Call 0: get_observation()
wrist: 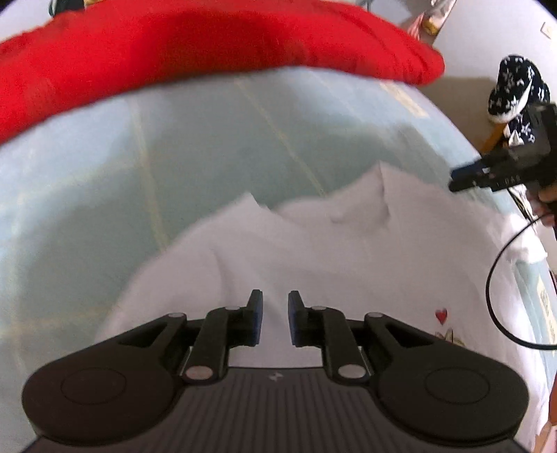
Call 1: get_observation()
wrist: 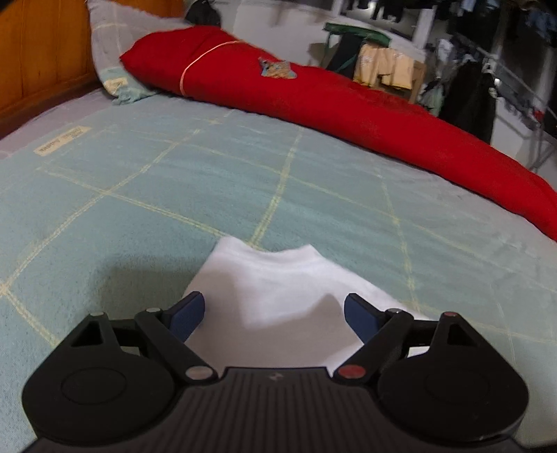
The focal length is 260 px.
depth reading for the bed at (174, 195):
0.245 meters.
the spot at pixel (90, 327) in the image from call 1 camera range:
0.070 meters.
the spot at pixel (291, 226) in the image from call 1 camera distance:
0.247 meters.
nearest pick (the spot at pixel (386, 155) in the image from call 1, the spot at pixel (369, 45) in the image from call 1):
The spot at pixel (386, 155) in the image from call 1.
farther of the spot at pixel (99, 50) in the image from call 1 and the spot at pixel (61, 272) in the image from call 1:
The spot at pixel (99, 50) in the image from call 1.
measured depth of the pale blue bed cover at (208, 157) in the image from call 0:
0.246 meters.
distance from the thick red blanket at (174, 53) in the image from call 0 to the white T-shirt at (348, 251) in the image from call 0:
0.331 meters.
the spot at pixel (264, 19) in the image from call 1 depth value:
1.571 meters.
